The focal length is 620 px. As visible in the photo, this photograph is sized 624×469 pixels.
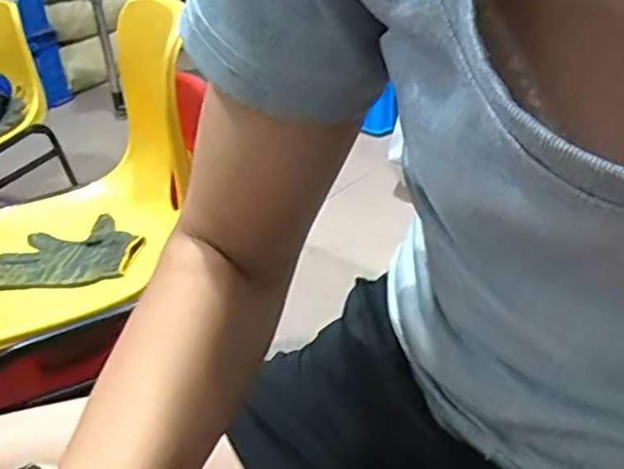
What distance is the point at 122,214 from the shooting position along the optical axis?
90.0cm

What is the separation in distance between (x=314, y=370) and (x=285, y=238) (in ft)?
0.567

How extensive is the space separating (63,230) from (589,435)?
808 millimetres

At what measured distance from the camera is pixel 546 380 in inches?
9.86

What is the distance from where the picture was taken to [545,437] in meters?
0.273

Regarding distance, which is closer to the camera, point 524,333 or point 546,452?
point 524,333

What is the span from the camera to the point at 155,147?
962mm

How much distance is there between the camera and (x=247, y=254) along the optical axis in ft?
0.951

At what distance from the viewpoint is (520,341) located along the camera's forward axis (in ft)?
0.789

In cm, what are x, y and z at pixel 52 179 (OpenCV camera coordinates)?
(-72.5, -15.4, 173.3)

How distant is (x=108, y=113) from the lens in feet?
8.643

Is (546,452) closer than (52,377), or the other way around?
(546,452)

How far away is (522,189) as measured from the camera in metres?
0.159

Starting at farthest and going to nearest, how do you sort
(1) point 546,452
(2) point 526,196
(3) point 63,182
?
(3) point 63,182 → (1) point 546,452 → (2) point 526,196

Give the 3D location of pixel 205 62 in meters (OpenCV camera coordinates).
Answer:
(-0.041, -0.067, 0.241)

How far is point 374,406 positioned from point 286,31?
0.973 feet

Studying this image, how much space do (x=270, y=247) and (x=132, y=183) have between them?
2.300 ft

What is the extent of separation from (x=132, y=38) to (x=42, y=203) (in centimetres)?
27.4

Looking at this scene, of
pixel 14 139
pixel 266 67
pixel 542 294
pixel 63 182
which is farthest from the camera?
pixel 63 182

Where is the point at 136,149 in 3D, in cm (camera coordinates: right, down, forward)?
(-27.3, -13.1, 96.5)

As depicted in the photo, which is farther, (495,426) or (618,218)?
(495,426)

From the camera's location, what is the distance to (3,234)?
0.874 m

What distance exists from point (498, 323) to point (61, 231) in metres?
0.791
